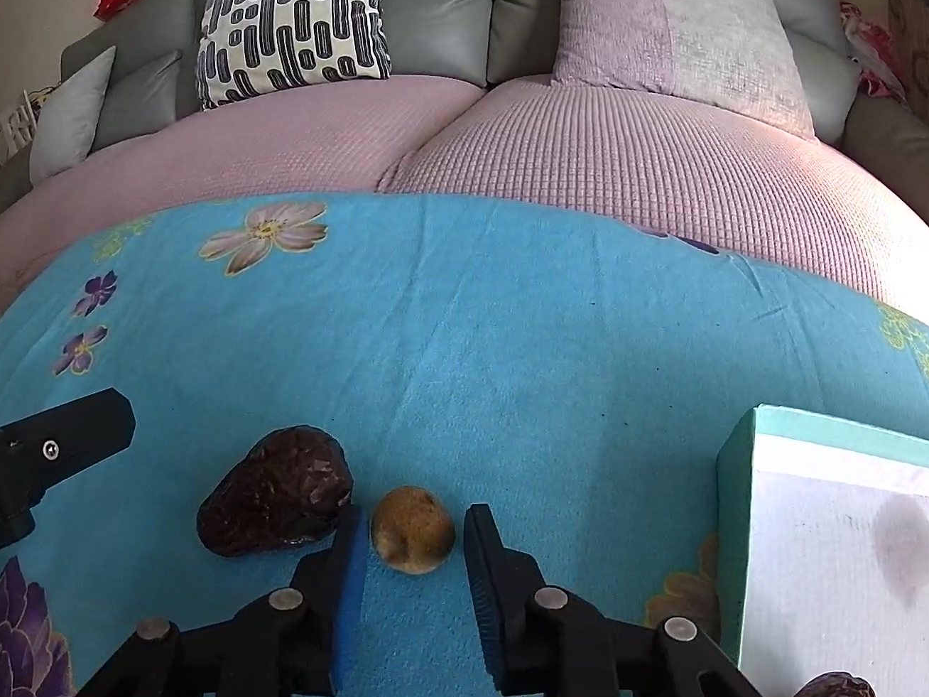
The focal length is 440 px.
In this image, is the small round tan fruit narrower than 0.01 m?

no

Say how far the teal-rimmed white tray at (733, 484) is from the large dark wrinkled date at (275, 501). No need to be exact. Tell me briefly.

0.14 m

